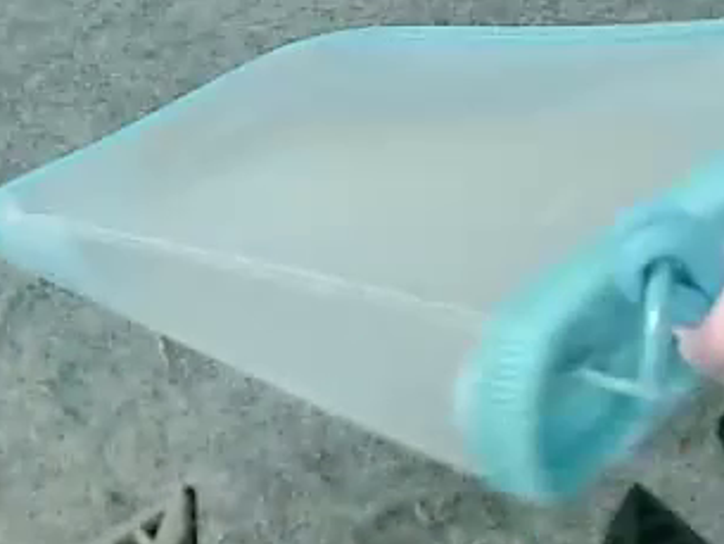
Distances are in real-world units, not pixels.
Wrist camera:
the spot at pixel (608, 412) to the spot at pixel (103, 317) dist = 18.7 centimeters
the spot at pixel (103, 317) depth = 29.7 centimeters
camera depth of the spot at pixel (202, 86) = 34.1 centimeters
